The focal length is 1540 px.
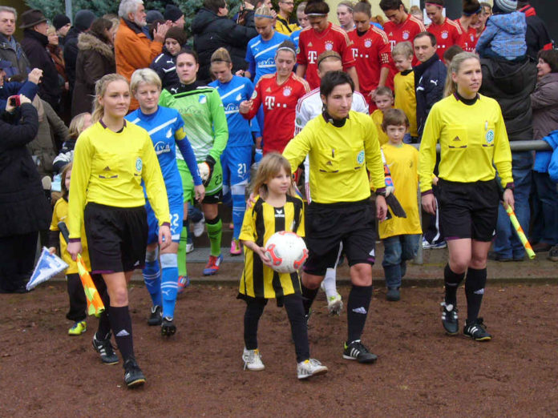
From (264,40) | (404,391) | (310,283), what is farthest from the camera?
(264,40)

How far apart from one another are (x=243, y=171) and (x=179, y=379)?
23.0 feet

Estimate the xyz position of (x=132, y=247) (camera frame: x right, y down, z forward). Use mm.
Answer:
(-1058, 281, 11125)

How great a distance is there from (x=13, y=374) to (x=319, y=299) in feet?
13.9

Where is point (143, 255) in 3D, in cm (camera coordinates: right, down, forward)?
(-100, 35, 1141)

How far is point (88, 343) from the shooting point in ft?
42.1

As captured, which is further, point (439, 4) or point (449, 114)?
point (439, 4)

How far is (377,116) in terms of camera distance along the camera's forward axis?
1780 centimetres

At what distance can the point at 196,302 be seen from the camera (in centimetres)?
1505

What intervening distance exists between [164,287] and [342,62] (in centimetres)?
584

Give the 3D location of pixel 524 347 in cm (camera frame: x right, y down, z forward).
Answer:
(187, 106, 1172)

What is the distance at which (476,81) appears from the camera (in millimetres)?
11664

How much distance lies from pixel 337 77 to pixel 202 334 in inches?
114

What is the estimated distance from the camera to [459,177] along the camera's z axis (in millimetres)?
11969

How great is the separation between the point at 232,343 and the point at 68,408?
8.69 ft

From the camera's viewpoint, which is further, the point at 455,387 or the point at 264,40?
the point at 264,40

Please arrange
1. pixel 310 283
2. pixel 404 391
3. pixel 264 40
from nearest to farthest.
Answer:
pixel 404 391 → pixel 310 283 → pixel 264 40

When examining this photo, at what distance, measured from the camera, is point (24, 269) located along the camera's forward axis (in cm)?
1683

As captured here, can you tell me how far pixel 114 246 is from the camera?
10.7m

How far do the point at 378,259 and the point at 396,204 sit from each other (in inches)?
194

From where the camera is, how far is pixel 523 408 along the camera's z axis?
9.52 metres

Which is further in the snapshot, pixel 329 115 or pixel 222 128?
pixel 222 128

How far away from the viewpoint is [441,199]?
12.1 metres
